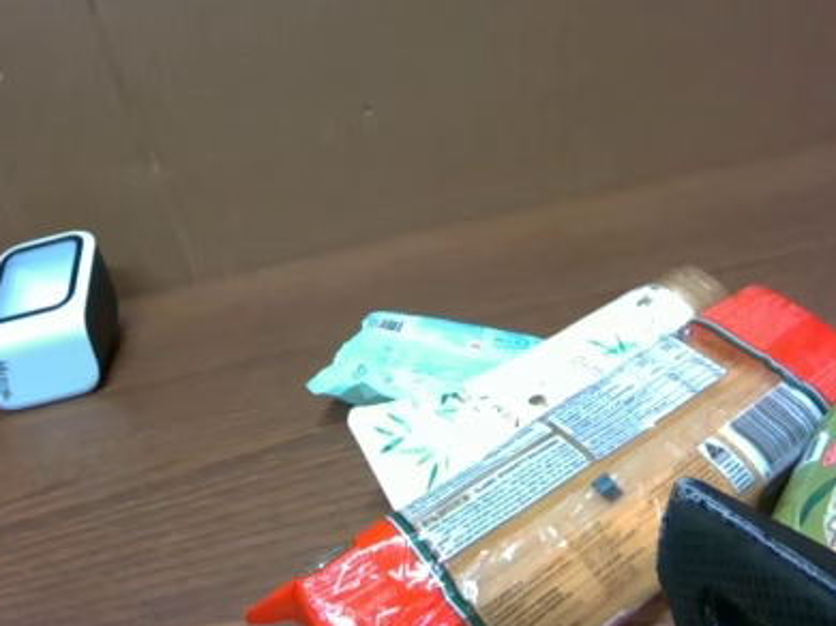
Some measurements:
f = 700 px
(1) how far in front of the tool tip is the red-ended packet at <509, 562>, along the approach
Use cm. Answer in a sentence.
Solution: Along where the gripper points, the separation between its tips and the red-ended packet at <509, 562> is 10.9 cm.
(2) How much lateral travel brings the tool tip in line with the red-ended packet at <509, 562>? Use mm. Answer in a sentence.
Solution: Lining my fingers up with the red-ended packet at <509, 562> takes a sideways move of 67 mm right.
